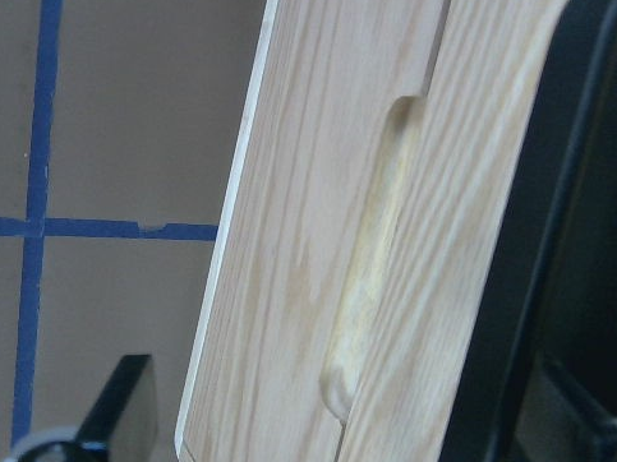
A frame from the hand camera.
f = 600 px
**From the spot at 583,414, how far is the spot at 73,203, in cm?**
Straight line: 27.0 cm.

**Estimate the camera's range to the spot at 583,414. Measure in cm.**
I'd say 11.6 cm.

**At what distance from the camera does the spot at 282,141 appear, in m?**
0.294 m, roughly.

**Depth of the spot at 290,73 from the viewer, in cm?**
Approximately 29.6 cm.

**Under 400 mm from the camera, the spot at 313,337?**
Yes

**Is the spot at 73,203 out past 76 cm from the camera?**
No

